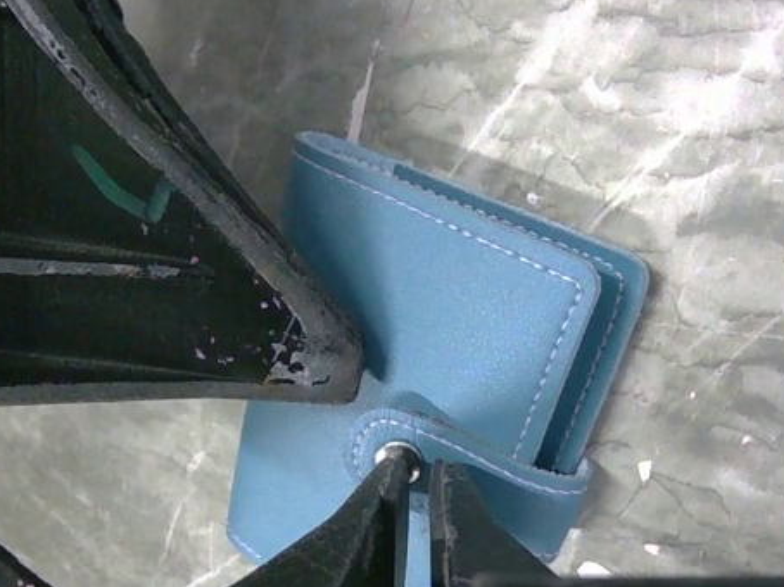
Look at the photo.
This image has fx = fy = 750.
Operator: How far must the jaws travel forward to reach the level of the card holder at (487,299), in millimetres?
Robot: 19mm
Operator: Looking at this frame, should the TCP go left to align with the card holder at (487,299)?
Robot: no
